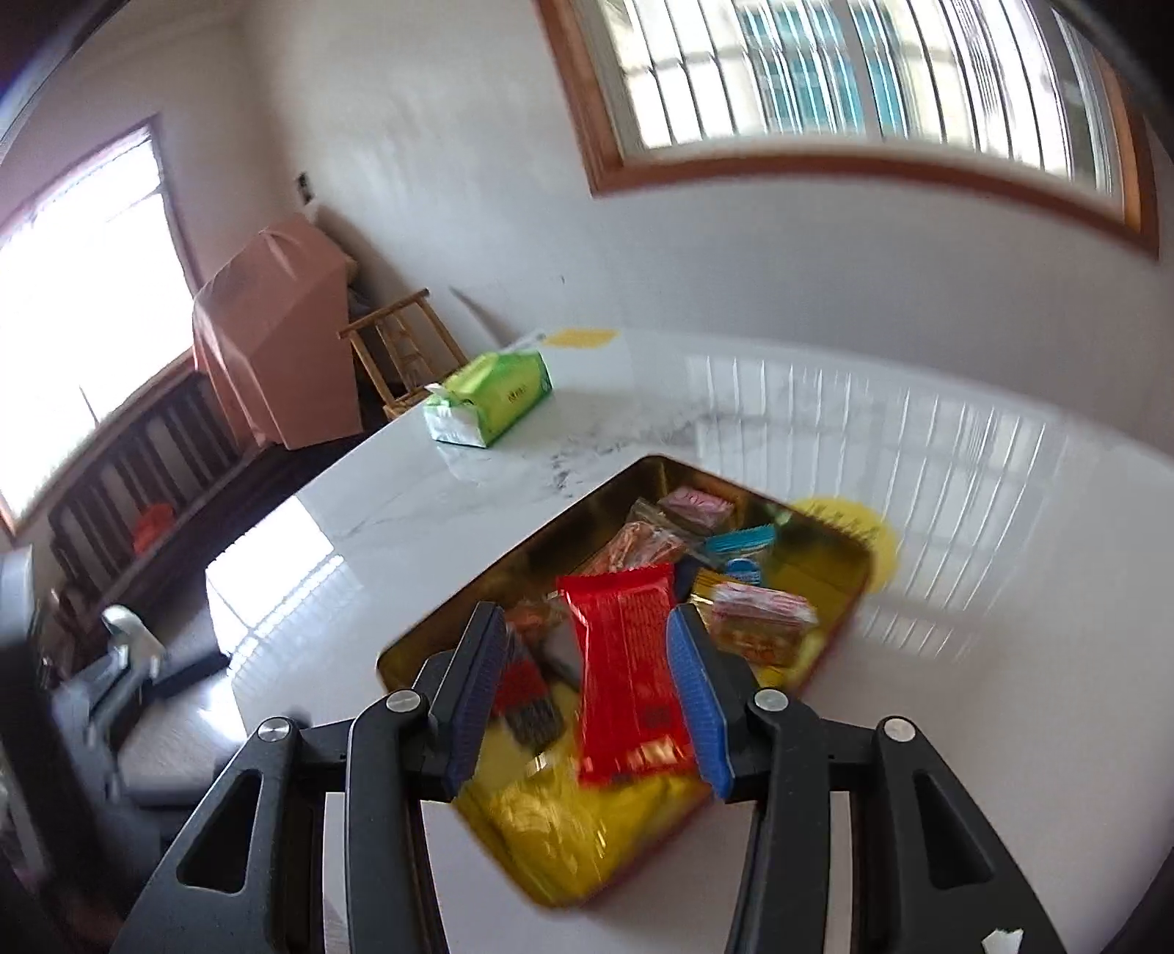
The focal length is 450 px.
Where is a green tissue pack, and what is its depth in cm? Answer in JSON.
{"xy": [483, 398], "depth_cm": 47.9}
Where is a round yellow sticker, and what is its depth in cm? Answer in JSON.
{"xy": [853, 518], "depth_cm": 28.9}
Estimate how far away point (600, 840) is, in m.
0.156
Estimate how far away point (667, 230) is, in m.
1.017
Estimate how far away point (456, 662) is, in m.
0.089
